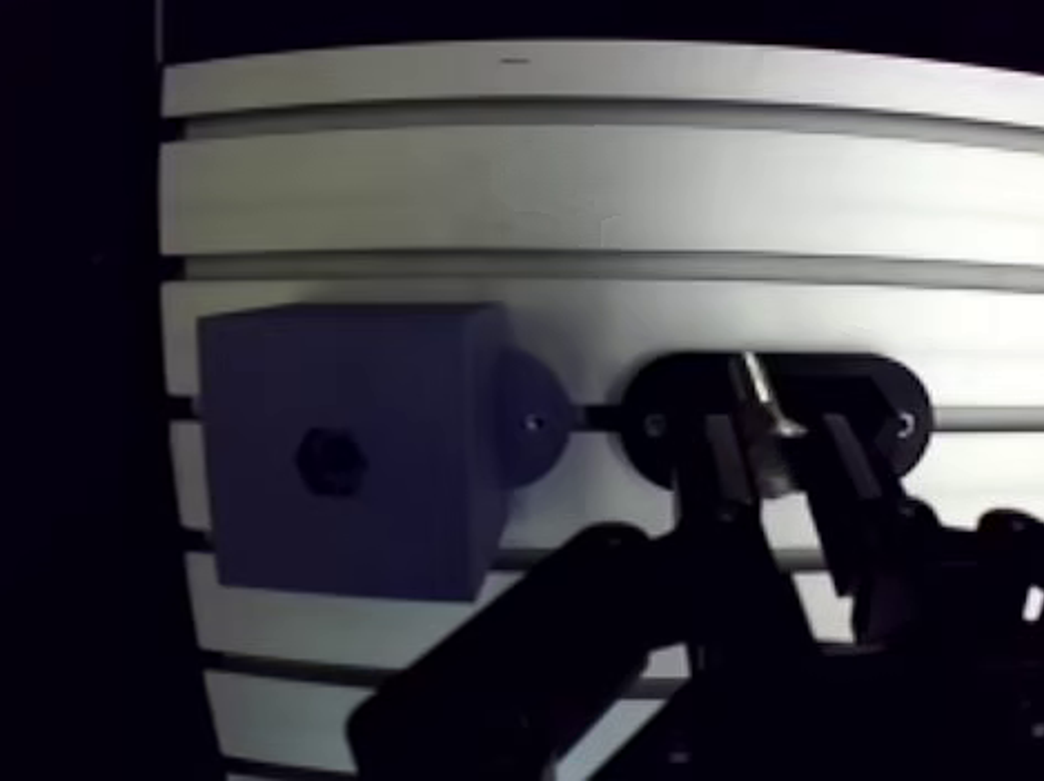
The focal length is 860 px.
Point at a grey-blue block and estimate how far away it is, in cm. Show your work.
Location: (355, 479)
Endpoints: (386, 305), (386, 595)
Span in the image = 595 − 305 = 290 px
Real span ≈ 7.6 cm
Depth = focal length × real span ÷ span in the image = 860 × 7.6 ÷ 290 = 22.5 cm
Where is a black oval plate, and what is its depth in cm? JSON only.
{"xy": [889, 417], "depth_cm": 26.8}
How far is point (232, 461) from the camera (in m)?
0.21
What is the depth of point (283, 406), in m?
0.21
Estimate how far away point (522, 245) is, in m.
0.27
